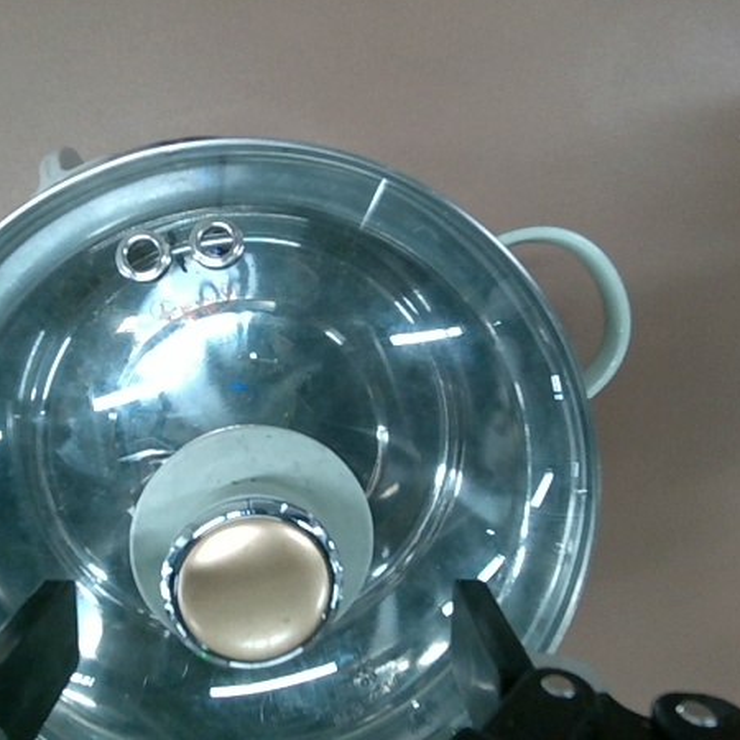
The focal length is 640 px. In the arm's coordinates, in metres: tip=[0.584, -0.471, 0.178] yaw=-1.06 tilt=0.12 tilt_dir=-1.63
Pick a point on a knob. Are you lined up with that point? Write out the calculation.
Knob: pixel (252, 591)
Spot straight below the gripper: (266, 593)
Gap right in the picture ≈ -0.004 m
Gap up in the picture ≈ 0.003 m
Picture right, in the arm's axes = (cos(yaw), sin(yaw)) = (cos(-1.06), sin(-1.06)) = (0.489, -0.872)
Picture up, in the arm's axes = (-sin(yaw), cos(yaw)) = (0.872, 0.489)
Move = gap right × picture right + gap up × picture up = -0.004 × (0.489, -0.872) + 0.003 × (0.872, 0.489) = (0.001, 0.005) m
Goal = tip + move = (0.584, -0.471) + (0.001, 0.005) = (0.585, -0.466) m
Distance to move = √(0.001² + 0.005²) = 0.005 m
Lined up (within 0.02 m)? 0.005 < 0.02, so yes
